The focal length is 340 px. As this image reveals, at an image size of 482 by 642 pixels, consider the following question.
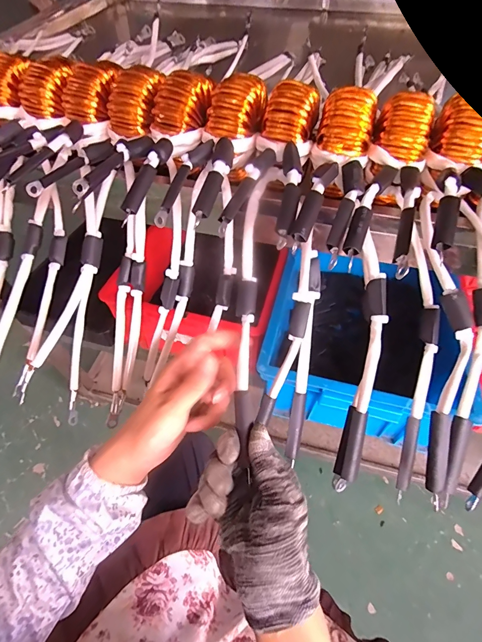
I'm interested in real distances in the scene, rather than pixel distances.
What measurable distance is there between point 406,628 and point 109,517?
3.416ft

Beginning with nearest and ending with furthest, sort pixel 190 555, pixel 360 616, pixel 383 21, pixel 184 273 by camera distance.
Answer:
pixel 184 273, pixel 190 555, pixel 383 21, pixel 360 616

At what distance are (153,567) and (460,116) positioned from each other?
1.936 feet

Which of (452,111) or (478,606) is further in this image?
(478,606)

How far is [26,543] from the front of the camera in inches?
11.06

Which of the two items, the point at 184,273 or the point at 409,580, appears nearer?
the point at 184,273

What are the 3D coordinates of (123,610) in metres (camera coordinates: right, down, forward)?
(-0.135, 0.334, 0.394)

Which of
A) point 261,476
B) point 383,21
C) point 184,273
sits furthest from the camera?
point 383,21

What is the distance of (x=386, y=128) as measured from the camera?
30.1 cm

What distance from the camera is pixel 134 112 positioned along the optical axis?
1.148ft

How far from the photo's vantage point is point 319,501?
3.489ft

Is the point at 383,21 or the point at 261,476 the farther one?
the point at 383,21

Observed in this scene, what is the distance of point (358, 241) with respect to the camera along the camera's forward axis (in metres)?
0.259

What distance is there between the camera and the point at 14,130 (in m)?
0.363

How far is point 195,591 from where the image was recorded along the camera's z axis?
1.449ft

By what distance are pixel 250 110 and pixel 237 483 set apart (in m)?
0.338

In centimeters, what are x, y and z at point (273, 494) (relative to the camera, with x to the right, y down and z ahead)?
(2.3, 12.4, 24.5)

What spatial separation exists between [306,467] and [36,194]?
3.553ft

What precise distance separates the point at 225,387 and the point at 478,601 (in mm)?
1131

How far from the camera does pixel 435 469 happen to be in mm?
261

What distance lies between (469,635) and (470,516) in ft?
0.919

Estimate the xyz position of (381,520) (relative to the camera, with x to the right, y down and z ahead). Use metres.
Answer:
(0.421, 0.598, 1.025)

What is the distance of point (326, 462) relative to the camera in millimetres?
1114
